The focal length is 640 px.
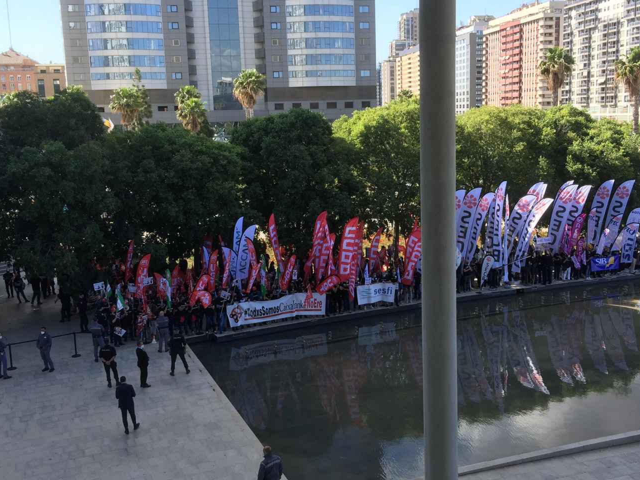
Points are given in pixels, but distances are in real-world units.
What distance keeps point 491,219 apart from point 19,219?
1851 centimetres

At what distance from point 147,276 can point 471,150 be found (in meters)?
17.5

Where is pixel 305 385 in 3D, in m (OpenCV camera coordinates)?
(-0.42, 4.17, 18.42)

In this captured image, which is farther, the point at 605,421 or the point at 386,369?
the point at 386,369

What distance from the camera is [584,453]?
13.1m

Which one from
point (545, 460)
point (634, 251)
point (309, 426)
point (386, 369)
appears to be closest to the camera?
point (545, 460)

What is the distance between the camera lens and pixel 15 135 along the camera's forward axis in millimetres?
23721

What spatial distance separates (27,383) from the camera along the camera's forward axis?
61.6ft

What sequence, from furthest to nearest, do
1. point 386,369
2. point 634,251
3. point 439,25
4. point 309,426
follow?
point 634,251, point 386,369, point 309,426, point 439,25

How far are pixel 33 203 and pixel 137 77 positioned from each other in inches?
2318

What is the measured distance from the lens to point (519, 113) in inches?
1329

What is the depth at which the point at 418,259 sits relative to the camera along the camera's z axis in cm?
2556

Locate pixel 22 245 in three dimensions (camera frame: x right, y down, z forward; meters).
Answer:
(-10.22, 0.18, 22.29)

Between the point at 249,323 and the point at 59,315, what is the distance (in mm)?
8262

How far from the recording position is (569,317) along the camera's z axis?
24014mm

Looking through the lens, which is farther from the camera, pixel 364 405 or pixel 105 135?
pixel 105 135

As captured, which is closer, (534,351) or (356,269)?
(534,351)

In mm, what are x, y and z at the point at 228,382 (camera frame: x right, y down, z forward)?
(-2685, 4194, 18972)

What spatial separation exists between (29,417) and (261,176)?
14.5 m

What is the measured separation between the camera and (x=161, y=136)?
84.7 ft

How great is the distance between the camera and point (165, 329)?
21.1m

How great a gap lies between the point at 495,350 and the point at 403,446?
7.42m

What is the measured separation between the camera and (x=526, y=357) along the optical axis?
19830 mm
